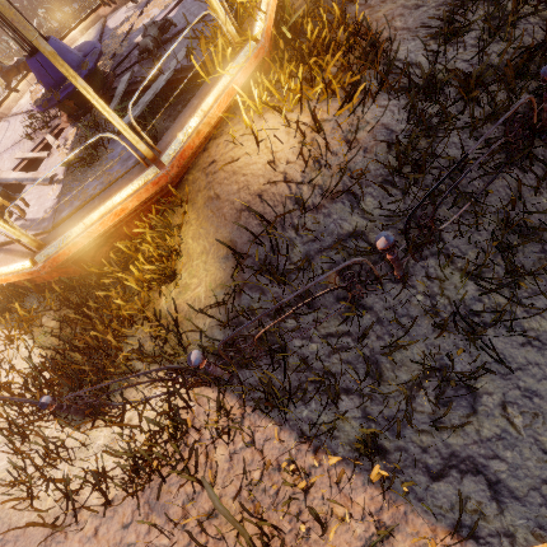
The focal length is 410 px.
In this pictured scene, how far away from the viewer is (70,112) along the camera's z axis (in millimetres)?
7213

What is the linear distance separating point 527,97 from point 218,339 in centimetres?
367

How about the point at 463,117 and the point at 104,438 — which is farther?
the point at 104,438

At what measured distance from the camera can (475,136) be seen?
13.2 feet

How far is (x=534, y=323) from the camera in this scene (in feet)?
12.2

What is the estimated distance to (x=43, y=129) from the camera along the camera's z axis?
747 cm

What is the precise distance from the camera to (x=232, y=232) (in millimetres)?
4735

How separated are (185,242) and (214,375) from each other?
6.33 ft

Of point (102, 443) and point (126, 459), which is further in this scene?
point (102, 443)

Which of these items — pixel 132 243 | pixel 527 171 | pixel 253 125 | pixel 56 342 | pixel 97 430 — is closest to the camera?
pixel 527 171

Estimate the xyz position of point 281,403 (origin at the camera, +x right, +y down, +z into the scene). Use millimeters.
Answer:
(74, 1234, 3851)

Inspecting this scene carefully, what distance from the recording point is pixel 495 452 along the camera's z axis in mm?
3179

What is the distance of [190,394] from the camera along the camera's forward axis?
4383 mm

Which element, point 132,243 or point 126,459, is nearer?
point 126,459

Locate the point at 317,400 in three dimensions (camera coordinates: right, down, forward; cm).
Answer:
(40, 116, 373)

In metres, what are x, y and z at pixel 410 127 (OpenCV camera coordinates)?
(1.43, -1.53, 4.33)

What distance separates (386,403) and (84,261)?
14.9ft

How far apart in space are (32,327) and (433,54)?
265 inches

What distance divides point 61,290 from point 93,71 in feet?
12.6

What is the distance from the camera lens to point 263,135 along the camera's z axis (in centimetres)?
491

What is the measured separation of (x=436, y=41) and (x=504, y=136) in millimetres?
2010

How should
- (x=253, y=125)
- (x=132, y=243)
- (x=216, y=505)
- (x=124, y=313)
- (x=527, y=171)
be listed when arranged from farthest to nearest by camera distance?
(x=132, y=243)
(x=124, y=313)
(x=253, y=125)
(x=527, y=171)
(x=216, y=505)

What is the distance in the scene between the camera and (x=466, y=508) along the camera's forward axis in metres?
3.03
